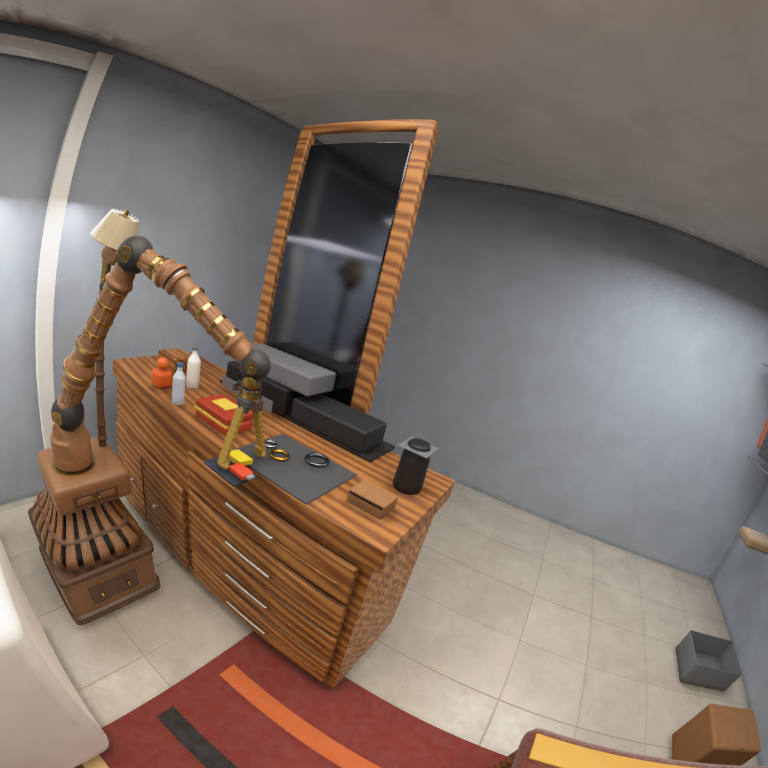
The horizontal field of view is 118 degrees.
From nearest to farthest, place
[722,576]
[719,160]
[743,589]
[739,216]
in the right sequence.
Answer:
1. [719,160]
2. [739,216]
3. [743,589]
4. [722,576]

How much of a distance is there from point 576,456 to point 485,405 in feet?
3.04

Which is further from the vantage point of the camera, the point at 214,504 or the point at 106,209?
the point at 106,209

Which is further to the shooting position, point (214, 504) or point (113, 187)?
point (113, 187)

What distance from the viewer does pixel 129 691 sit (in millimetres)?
874

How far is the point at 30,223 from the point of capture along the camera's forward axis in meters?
1.19

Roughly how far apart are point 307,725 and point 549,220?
11.837 ft

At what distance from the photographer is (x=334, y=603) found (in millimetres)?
1054

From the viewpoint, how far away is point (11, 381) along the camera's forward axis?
134.9 centimetres

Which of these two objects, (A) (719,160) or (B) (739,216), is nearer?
(A) (719,160)

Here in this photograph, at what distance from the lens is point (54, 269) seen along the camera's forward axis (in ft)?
4.32

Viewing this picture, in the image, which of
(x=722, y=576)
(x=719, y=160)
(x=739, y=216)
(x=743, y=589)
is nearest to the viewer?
(x=719, y=160)

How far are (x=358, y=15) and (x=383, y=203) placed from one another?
0.89 meters

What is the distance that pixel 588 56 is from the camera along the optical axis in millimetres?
891

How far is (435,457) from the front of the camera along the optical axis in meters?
3.50

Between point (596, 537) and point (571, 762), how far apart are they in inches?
103.37

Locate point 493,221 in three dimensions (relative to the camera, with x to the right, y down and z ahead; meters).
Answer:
(0.951, -1.411, 2.940)

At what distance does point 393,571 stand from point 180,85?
2868 millimetres

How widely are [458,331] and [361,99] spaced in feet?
6.77

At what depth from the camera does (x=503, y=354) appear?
3.07 m

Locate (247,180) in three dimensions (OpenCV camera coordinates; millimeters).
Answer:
(-1008, -1502, 2350)

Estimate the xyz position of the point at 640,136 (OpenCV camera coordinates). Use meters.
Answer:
(1.299, -1.254, 1.279)

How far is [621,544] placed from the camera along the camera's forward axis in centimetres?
267.8
